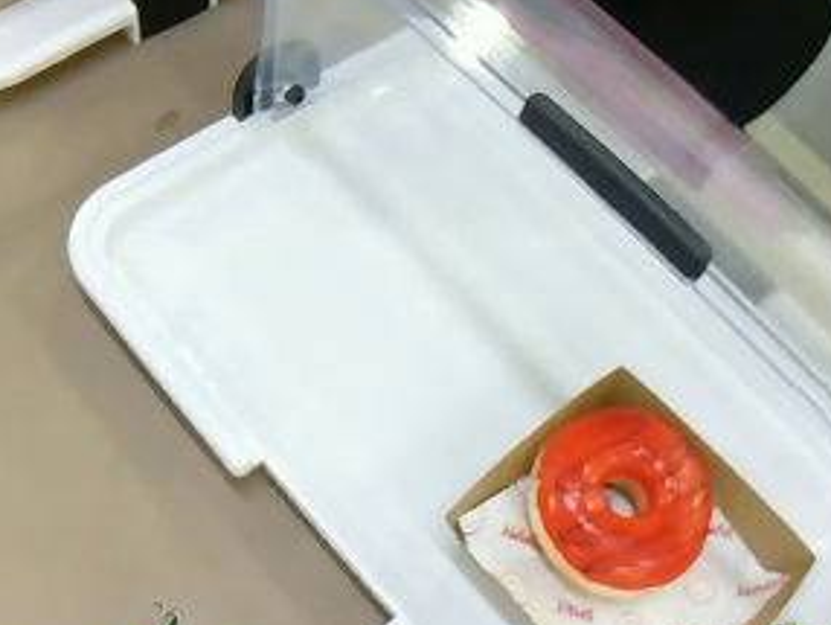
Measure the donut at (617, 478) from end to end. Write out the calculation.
Physical span ≈ 9.2 cm
Opposite edges: (621, 408), (621, 594)
Span in pixels = 594 − 408 = 186 px
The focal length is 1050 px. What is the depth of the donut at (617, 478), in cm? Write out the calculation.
Depth = focal length × physical span / span in pixels = 1050 × 9.2 / 186 = 51.9 cm
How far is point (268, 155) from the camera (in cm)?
58.8
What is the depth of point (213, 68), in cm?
62.6
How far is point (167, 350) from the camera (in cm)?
50.6
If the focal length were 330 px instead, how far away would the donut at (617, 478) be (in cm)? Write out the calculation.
Depth = focal length × physical span / span in pixels = 330 × 9.2 / 186 = 16.3 cm
